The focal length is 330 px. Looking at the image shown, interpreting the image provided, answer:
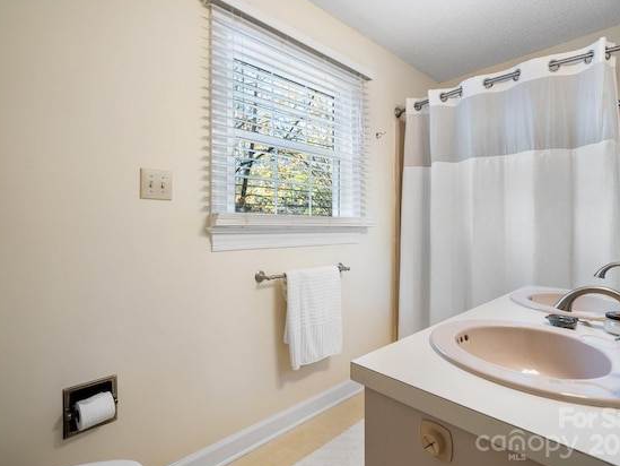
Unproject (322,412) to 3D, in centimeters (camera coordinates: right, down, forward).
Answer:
(7, 102, 187)

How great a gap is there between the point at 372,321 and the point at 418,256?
56 centimetres

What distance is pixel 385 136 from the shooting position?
7.53ft

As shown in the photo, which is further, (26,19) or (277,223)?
(277,223)

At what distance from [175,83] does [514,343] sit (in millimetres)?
1525

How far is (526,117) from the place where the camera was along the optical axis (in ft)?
6.09

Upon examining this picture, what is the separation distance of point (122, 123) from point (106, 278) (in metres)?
0.56

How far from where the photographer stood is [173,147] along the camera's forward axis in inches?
51.6

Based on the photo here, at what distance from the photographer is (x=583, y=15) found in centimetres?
185

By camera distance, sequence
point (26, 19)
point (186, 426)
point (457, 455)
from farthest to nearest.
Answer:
1. point (186, 426)
2. point (26, 19)
3. point (457, 455)

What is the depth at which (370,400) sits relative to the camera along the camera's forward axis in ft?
2.40

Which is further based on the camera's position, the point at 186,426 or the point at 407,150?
the point at 407,150

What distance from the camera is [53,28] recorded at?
107 centimetres

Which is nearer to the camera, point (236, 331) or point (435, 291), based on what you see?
point (236, 331)

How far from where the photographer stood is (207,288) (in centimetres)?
142

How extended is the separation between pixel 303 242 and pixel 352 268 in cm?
45

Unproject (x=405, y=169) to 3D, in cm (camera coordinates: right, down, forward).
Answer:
(68, -45, 231)

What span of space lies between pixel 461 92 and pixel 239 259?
1758 millimetres

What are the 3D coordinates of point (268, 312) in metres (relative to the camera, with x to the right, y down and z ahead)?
(-0.21, 0.40, 1.63)

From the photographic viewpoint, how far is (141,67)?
1238 mm

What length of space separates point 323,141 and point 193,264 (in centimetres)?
101

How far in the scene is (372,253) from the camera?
219 centimetres

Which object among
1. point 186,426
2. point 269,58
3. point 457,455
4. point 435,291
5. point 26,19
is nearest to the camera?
point 457,455
